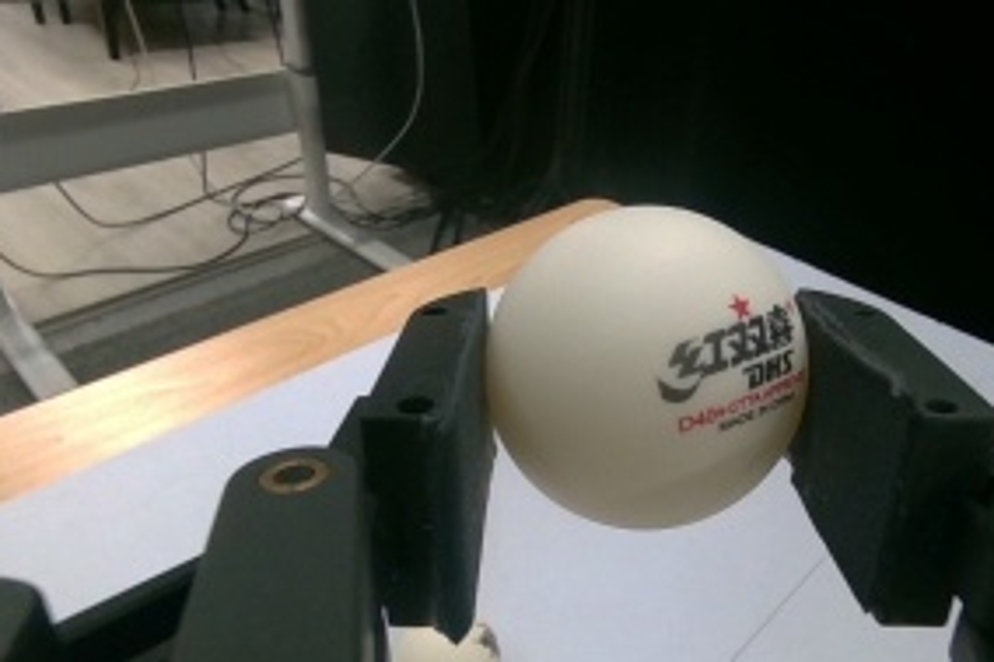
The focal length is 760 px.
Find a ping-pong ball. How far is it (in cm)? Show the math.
Pixel: (645, 327)
Endpoints: (647, 208), (647, 527)
Span in the image = 527 − 208 = 319 px
Actual span ≈ 4.4 cm
Depth = focal length × actual span ÷ span in the image = 760 × 4.4 ÷ 319 = 10.5 cm
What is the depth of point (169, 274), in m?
1.806
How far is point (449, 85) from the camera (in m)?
1.812
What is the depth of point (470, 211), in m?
2.142
